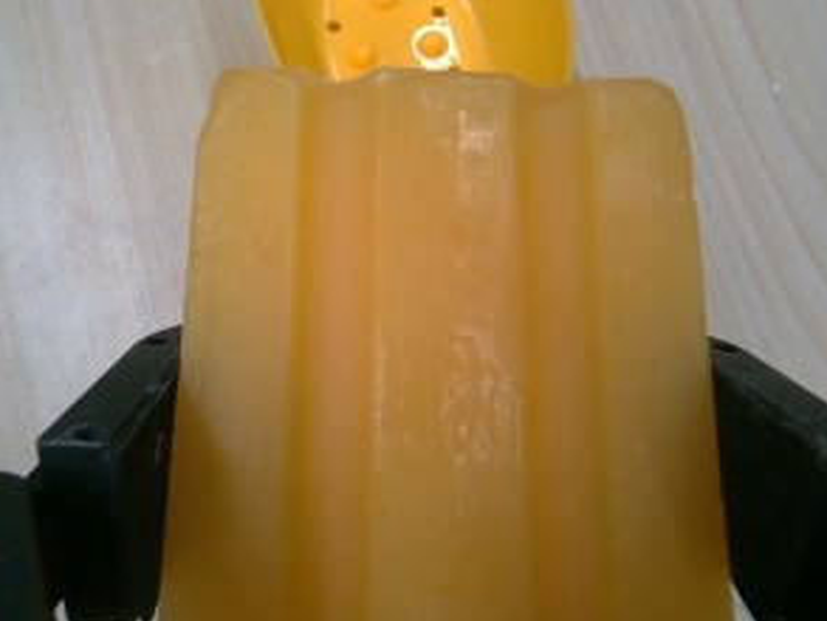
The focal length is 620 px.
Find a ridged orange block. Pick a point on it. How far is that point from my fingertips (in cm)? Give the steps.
Where the fingertips would meet: at (417, 348), depth ≈ 11.2 cm
Ridged orange block: at (447, 467), depth ≈ 7.3 cm
Forward = object depth - fingertip depth = 7.3 - 11.2 = -3.9 cm
Right of the fingertips ≈ 0.1 cm
Down from the fingertips ≈ 1.2 cm
Total distance = sqrt(forward^2 + right^2 + down^2) = sqrt((-3.9)^2 + 0.1^2 + 1.2^2) = 4.1 cm
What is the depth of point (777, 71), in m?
0.213
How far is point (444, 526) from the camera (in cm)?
7.2
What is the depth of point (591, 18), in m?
0.214
